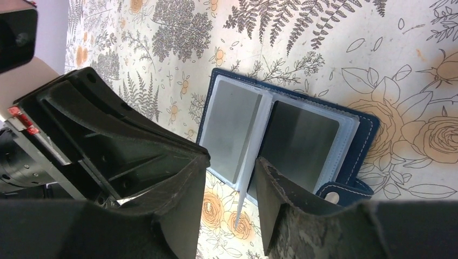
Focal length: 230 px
**how far forward along the tool axis is the card holder at 266,121 relative to the finger tips
(in cm) Roughly is fine. Spell it out.**
Five centimetres

**With respect to the gripper, is the card holder at 266,121 located on the left or on the right?**
Right

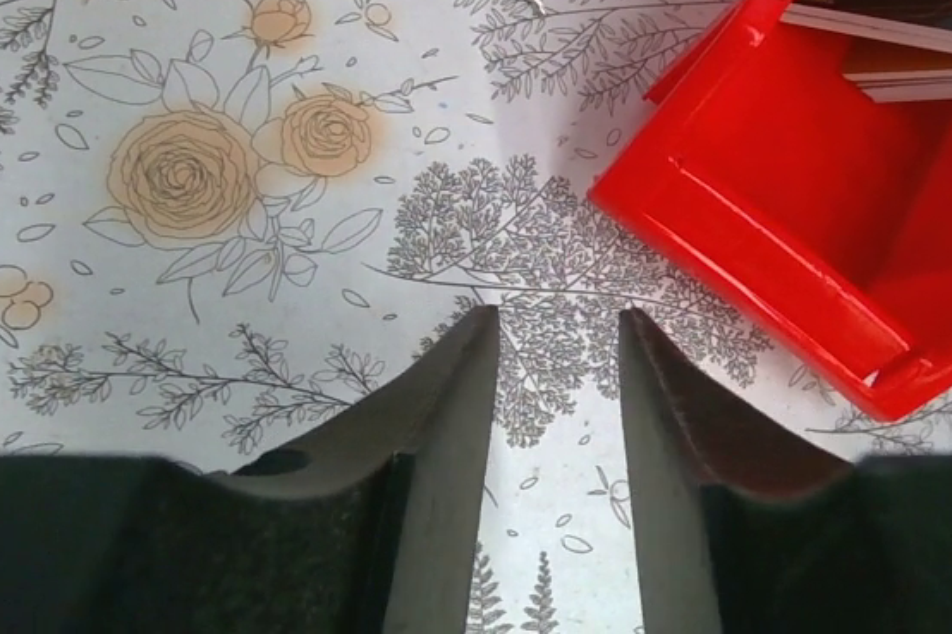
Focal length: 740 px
**how far forward along the tool axis is the red plastic bin at 892,225 relative to the finger tips
(in cm) Roughly is fine. Spell it out.**
Ten centimetres

**With respect to the gripper, is the red plastic bin at 892,225 located on the left or on the right?**
Right

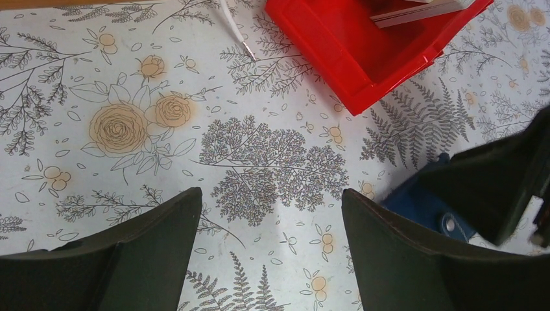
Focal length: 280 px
**how far forward along the tool axis is the red plastic bin at 365,57 relative to the finger tips
(in cm) Roughly is fine. Spell it out.**
Eighteen centimetres

**With respect to the gripper, is the red plastic bin at 365,57 located on the left or on the right?**
Right

